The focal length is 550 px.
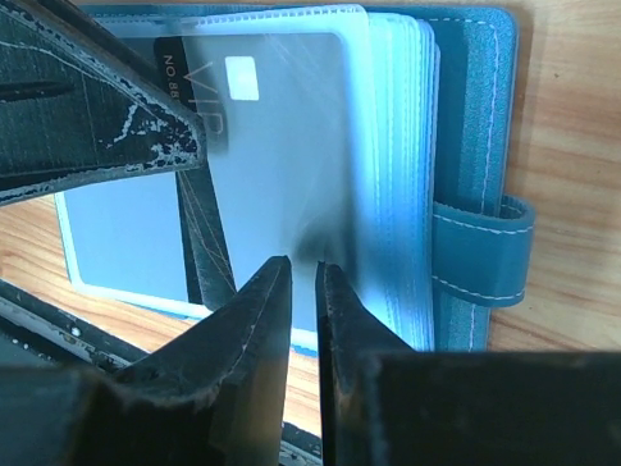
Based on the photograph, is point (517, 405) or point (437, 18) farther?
point (437, 18)

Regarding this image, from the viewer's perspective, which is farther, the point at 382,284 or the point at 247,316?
the point at 382,284

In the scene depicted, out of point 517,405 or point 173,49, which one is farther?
point 173,49

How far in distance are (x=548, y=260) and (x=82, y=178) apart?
113mm

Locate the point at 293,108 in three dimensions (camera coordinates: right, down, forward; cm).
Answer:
(-0.4, -3.0, 13.2)

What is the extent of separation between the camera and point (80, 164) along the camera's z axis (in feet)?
0.439

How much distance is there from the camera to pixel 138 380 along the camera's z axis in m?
0.072

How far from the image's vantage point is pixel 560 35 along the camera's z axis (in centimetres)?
10.9

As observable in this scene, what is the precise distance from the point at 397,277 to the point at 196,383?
75 millimetres

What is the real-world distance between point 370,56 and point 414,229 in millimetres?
40

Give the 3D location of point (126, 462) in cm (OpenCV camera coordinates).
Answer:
(-1.5, 1.9, 4.6)

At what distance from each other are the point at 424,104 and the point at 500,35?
0.020 meters

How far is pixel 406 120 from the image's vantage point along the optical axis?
0.116 meters

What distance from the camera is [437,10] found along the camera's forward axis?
115 mm

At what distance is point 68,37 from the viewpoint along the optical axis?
0.119m

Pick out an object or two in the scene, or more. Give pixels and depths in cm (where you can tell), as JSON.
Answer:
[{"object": "dark credit card", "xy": [205, 236], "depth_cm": 16.8}, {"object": "clear sleeve", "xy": [304, 269]}]

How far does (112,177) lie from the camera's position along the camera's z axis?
0.451ft

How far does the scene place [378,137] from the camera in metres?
0.122
